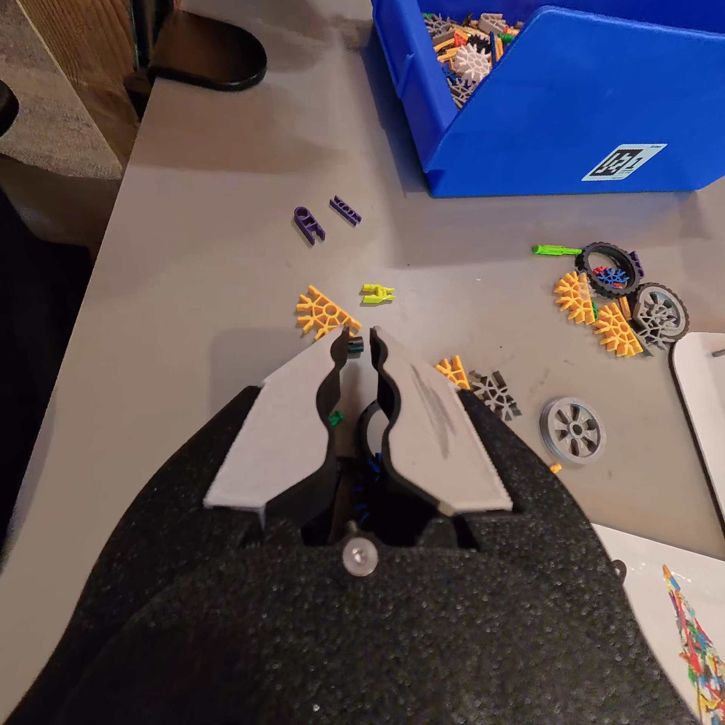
### Along the viewing direction, how far away is pixel [461, 696]?
~4 cm

### camera to pixel [192, 587] distance pls
~5 cm

### How far is pixel [70, 645] located from pixel [192, 587]?
~2 cm

### Pixel [477, 457] is less than 20 cm from camera, true? Yes or no?
yes

